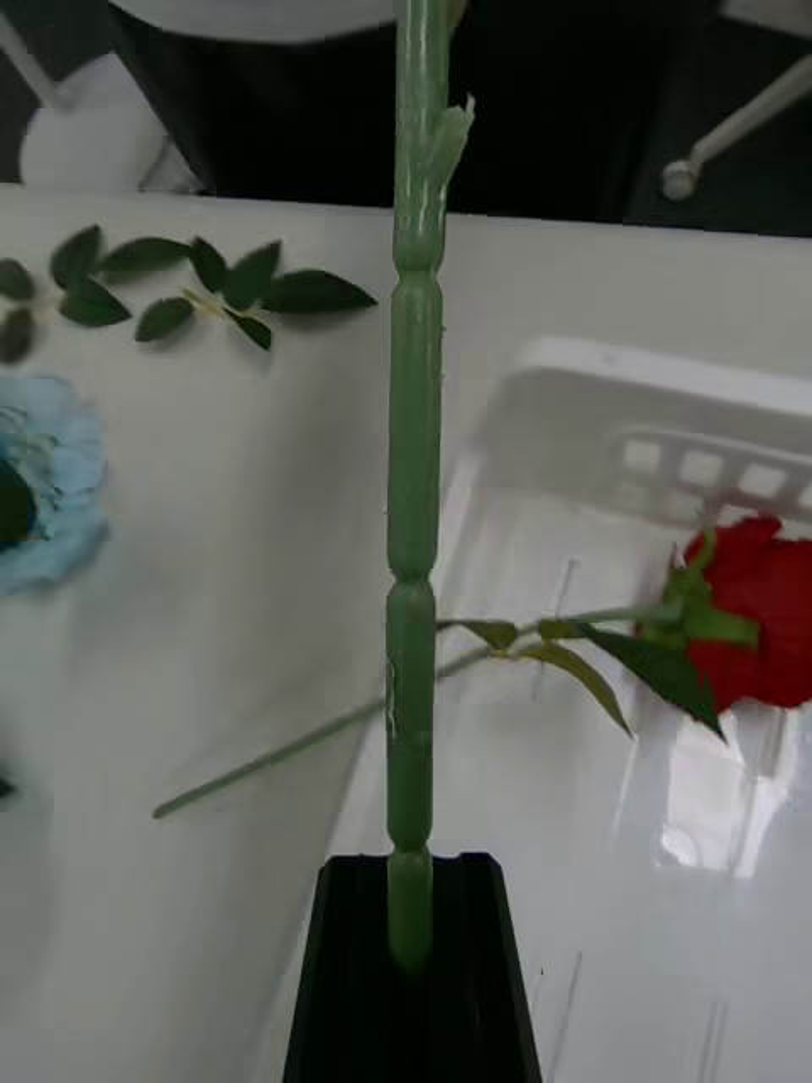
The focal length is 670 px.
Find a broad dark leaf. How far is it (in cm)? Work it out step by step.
Position in the image: (296, 291)
Opposite edges: (264, 291), (364, 291)
Span in the image = 364 − 264 = 100 px
Physical span ≈ 6.6 cm
Distance = focal length × physical span ÷ span in the image = 670 × 6.6 ÷ 100 = 44.2 cm
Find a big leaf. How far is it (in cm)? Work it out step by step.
Position in the image: (252, 276)
Opposite edges: (227, 303), (279, 250)
Span in the image = √((279 − 227)² + (303 − 250)²) = 74 px
Physical span ≈ 5.2 cm
Distance = focal length × physical span ÷ span in the image = 670 × 5.2 ÷ 74 = 47.1 cm
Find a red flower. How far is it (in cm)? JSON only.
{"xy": [748, 566], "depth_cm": 31.4}
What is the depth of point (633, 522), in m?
0.343
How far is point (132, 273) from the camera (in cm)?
47.8
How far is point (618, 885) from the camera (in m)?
0.300
